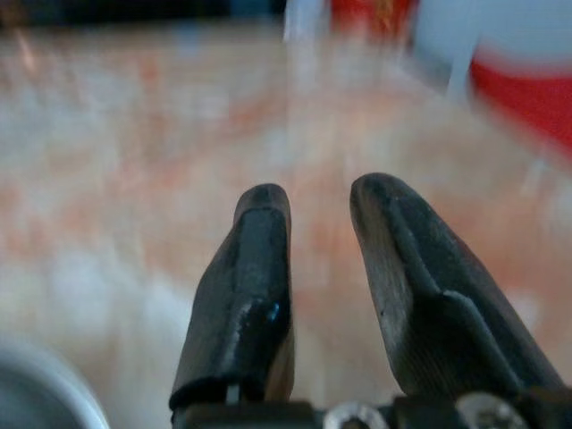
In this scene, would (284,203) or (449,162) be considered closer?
(284,203)

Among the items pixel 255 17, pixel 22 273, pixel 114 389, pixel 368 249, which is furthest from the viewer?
pixel 255 17

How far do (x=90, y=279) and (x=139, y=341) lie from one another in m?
0.055

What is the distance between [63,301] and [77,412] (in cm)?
8.6

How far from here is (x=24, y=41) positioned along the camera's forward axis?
0.788 m

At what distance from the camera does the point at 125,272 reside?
0.650 feet

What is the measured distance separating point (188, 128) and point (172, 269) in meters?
0.177

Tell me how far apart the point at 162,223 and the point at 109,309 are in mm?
66

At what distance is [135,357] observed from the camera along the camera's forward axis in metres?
0.157

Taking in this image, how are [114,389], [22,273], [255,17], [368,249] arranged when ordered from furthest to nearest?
[255,17]
[22,273]
[114,389]
[368,249]

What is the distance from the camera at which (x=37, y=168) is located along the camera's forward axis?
28.3cm

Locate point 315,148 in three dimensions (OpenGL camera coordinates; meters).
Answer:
(0.023, 0.054, -0.307)

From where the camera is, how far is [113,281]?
0.632ft

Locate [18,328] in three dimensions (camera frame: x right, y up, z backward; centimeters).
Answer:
(-12.7, -5.5, -17.0)

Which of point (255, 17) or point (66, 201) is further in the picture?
point (255, 17)

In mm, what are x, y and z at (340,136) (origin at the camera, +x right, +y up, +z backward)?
(48, 68, -326)

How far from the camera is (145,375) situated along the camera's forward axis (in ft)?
0.490

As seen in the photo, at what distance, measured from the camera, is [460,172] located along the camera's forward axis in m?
0.281

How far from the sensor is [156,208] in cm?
24.2

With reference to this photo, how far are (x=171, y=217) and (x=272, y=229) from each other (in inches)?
7.05

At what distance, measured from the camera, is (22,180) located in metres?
0.270

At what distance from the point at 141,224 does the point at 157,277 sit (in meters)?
0.049
